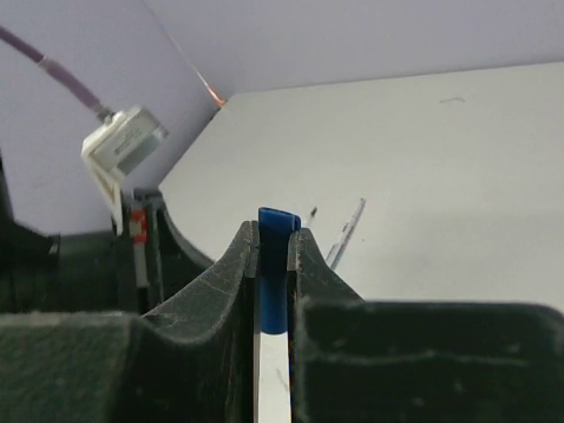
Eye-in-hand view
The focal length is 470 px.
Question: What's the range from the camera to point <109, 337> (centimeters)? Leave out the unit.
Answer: 3.4

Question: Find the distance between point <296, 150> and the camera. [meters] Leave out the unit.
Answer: 0.736

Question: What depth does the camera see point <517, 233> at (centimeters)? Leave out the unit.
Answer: 45.7

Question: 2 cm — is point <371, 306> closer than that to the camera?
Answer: no

